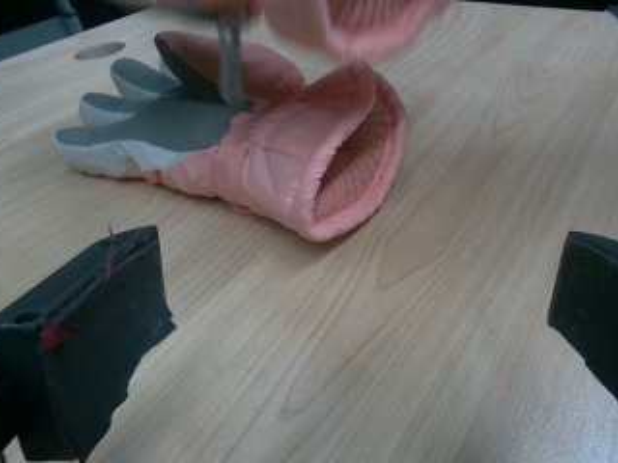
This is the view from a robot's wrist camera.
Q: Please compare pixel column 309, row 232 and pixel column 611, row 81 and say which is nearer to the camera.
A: pixel column 309, row 232
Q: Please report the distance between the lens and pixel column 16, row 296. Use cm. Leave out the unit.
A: 17.8
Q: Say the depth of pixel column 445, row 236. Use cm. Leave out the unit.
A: 17.7
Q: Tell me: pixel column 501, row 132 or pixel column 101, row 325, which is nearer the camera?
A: pixel column 101, row 325
